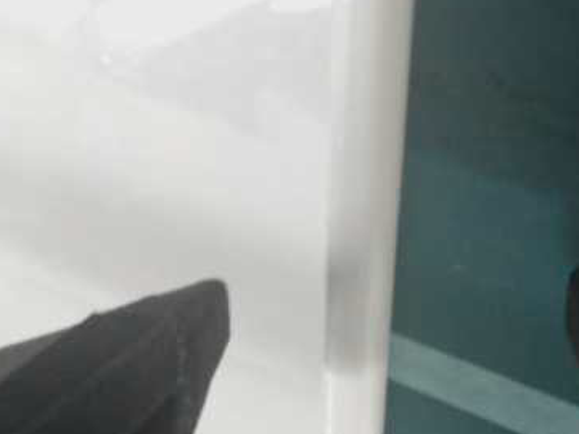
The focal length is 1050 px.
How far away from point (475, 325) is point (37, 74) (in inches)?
4.14

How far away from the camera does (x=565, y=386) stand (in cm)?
18.1

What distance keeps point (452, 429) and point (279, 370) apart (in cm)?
4.0

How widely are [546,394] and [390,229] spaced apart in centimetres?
4.1

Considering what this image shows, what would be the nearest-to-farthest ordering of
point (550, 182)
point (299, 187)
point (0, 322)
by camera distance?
1. point (550, 182)
2. point (299, 187)
3. point (0, 322)

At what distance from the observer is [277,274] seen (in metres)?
0.208

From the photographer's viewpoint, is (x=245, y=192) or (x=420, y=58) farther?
(x=245, y=192)

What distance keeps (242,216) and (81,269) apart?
0.056 m

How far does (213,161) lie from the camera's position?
0.204m

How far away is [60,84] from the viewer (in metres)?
0.220

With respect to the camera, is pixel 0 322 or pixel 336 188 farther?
pixel 0 322

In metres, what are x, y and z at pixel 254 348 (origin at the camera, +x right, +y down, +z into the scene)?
(-0.007, 0.028, 0.221)

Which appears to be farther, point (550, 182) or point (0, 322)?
point (0, 322)

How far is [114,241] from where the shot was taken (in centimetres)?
23.3

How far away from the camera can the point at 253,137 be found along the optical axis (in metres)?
0.196

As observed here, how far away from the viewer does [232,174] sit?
20.3cm

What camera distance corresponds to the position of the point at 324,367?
0.696 feet

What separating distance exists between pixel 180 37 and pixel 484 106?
61 mm

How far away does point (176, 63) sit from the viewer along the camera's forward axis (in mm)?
199

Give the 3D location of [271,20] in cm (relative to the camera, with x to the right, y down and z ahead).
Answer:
(-0.3, -3.5, 19.0)

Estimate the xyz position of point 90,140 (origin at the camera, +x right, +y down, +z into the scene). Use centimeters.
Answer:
(-4.1, -1.6, 22.2)

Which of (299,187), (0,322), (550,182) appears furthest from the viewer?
(0,322)

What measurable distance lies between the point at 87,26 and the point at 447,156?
0.078m
